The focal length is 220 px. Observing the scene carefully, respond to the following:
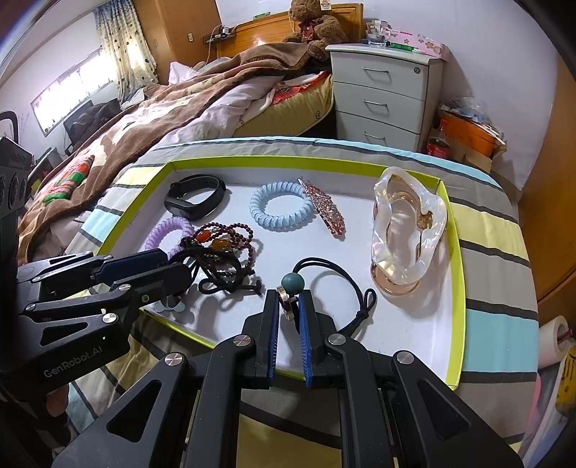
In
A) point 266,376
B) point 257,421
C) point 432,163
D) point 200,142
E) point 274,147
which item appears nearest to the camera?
point 266,376

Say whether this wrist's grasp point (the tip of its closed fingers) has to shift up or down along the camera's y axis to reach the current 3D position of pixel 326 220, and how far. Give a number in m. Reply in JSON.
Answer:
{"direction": "up", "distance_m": 0.052}

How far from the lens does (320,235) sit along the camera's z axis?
0.540 ft

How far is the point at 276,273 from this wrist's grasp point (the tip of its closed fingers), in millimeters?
28

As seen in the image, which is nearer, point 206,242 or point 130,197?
point 206,242

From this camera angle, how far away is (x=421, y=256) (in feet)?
0.355

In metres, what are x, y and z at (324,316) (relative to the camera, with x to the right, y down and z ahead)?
(0.017, 0.035, 0.098)

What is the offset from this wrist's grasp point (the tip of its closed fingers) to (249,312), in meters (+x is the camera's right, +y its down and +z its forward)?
(-0.025, 0.009, 0.008)

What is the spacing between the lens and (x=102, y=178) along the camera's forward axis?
0.447 m

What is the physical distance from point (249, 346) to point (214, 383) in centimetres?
2.1

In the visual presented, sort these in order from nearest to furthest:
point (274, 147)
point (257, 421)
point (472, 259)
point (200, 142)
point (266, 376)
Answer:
point (266, 376) < point (257, 421) < point (472, 259) < point (274, 147) < point (200, 142)

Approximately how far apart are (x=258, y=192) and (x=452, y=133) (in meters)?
0.991

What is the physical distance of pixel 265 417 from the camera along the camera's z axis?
9.7 centimetres

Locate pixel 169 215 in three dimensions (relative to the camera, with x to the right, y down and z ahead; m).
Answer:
(-0.124, -0.028, 0.210)

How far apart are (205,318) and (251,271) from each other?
47 millimetres

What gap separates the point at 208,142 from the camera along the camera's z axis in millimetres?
300

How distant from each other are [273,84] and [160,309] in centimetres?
87.2

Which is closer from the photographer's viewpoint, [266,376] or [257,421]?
[266,376]

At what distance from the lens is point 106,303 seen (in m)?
0.078

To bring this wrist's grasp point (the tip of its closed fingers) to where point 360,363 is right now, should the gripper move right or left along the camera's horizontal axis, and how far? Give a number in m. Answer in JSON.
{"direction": "right", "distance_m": 0.024}

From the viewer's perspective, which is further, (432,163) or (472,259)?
(432,163)

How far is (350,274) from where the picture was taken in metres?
0.143

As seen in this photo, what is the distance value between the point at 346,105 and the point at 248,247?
0.888m

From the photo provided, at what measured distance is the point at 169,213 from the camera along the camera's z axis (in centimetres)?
21.2

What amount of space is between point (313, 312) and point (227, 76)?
3.483ft

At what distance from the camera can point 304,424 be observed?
0.303 ft

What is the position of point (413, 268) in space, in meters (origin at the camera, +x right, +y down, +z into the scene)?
(0.068, 0.014, 0.105)
